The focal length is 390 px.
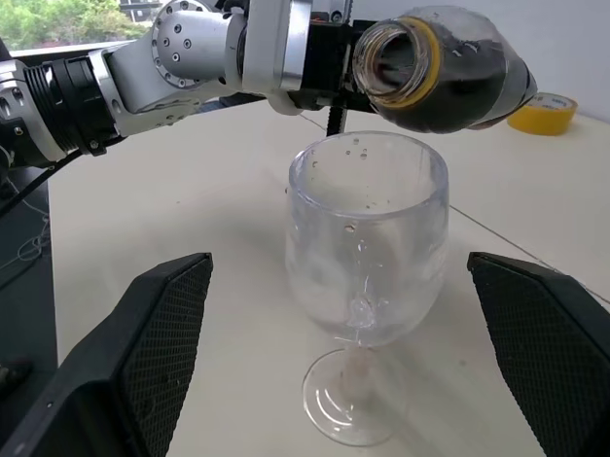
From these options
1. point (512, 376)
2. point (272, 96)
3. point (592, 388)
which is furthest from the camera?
point (272, 96)

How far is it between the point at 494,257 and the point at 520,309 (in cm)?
1.8

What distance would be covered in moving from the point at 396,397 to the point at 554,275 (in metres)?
0.213

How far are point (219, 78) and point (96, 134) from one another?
0.103 meters

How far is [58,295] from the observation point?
0.347m

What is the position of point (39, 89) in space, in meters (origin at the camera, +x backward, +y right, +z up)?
(-0.249, -0.175, 0.091)

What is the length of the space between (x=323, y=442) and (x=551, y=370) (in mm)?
204

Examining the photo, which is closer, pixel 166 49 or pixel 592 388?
pixel 592 388

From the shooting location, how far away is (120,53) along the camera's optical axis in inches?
10.17

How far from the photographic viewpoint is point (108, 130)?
277 mm

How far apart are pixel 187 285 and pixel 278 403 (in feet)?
0.678

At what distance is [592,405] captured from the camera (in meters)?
0.063

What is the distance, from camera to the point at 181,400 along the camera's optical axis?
8.0 centimetres

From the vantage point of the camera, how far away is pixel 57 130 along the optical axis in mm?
261

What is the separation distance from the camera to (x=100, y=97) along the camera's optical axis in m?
0.262

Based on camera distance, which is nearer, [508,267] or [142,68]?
[508,267]

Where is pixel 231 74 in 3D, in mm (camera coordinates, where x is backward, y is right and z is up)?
(-237, -46, 96)

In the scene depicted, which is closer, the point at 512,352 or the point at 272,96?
the point at 512,352

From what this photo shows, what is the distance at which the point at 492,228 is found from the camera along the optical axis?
1.341ft

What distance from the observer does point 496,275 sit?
3.59 inches

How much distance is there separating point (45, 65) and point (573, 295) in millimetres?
313

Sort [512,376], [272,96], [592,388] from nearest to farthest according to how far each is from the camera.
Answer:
1. [592,388]
2. [512,376]
3. [272,96]

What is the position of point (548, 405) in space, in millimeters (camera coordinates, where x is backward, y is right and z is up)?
(-73, 46, -34)
